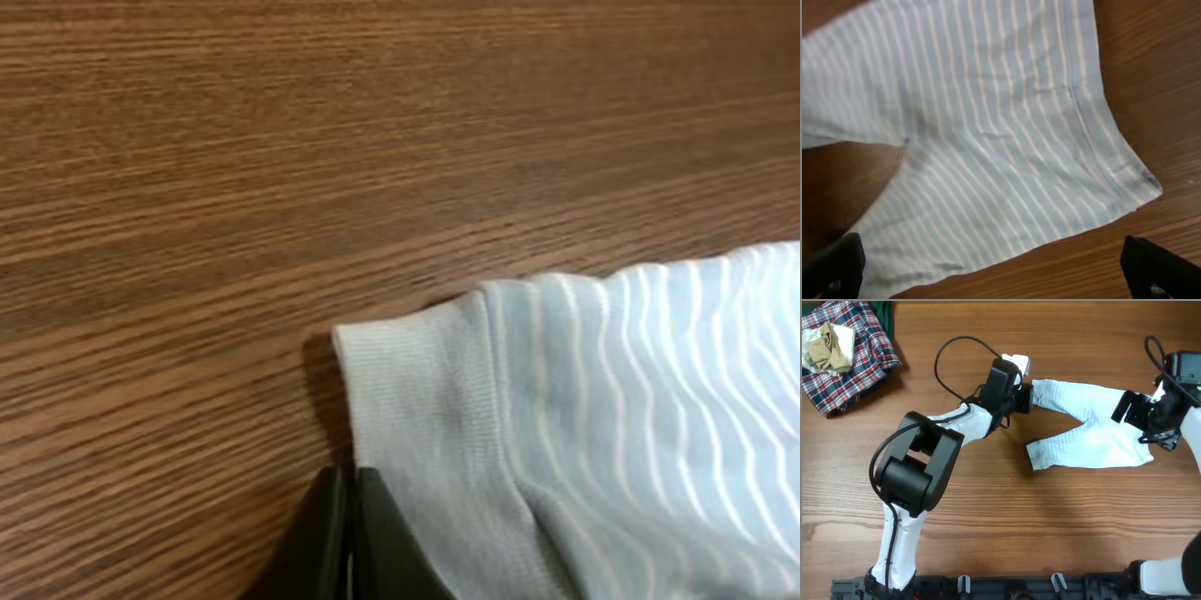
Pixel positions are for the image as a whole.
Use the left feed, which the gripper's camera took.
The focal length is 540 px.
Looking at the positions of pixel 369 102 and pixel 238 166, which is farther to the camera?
pixel 369 102

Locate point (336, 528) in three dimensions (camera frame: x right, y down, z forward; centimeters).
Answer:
(-0.9, 3.0, 7.1)

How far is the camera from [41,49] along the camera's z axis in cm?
10.5

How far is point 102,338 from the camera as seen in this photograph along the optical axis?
9.3 cm

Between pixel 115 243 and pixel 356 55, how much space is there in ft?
0.262

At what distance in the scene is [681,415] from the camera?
14.5cm

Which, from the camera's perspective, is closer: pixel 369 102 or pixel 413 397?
pixel 413 397

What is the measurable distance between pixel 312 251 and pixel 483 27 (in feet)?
0.322

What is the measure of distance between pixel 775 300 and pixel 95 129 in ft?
0.640

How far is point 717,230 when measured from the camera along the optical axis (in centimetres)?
18.3

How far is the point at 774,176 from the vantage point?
209mm

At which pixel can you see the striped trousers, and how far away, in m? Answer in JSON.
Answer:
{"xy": [687, 385], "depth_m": 0.149}

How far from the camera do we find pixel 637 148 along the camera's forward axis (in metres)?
0.179

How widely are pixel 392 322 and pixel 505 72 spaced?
0.092 metres

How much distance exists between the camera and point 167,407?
9.4cm

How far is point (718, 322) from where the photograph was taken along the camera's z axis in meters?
0.163

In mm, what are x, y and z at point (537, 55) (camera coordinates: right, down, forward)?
(42, -76, 173)

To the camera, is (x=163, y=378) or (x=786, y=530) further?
(x=786, y=530)
